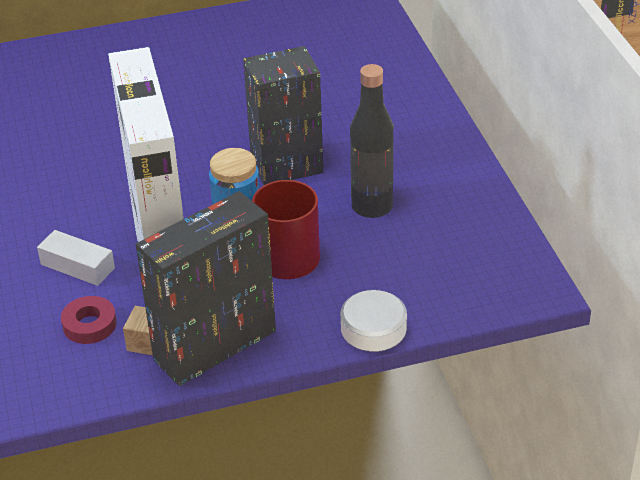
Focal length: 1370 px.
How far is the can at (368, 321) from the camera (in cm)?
174.9
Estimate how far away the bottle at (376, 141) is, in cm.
188.0
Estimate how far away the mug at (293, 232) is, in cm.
187.3
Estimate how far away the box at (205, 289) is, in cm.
168.8
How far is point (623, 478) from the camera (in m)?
2.087
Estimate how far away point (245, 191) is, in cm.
183.0
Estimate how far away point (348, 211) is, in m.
1.965
